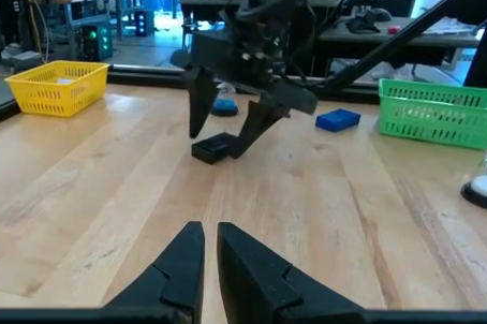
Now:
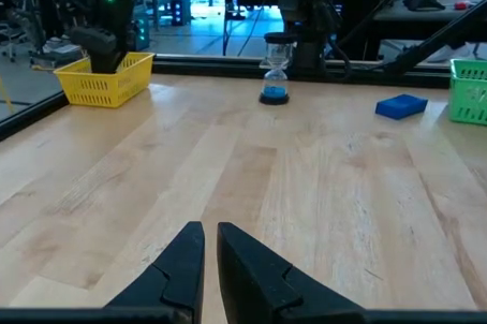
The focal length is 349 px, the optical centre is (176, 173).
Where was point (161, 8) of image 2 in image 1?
[125, 18]
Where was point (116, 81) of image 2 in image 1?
[69, 90]
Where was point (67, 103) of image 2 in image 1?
[19, 111]
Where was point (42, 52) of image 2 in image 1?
[0, 57]
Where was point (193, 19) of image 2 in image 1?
[157, 31]
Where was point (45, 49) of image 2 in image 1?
[3, 55]
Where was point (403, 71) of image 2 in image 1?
[341, 87]
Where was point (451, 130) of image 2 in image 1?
[379, 142]
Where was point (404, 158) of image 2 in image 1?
[337, 167]
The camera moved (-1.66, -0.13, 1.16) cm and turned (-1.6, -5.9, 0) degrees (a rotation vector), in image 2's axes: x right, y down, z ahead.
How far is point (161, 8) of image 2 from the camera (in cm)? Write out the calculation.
In image 1: (125, 18)
Lens distortion: small
Without the rotation = (125, 18) rotated by (1.6, 5.9, 0) degrees = (161, 8)
Disparity in x = 161 − 161 = 0 px, too small to triangulate
Depth ≈ 434.4 cm
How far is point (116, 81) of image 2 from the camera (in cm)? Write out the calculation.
In image 1: (69, 90)
Lens distortion: small
Without the rotation = (69, 90) rotated by (1.6, 5.9, 0) degrees = (107, 82)
Disparity in x = 107 − 116 = -9 px, too small to triangulate
Depth ≈ 51.4 cm
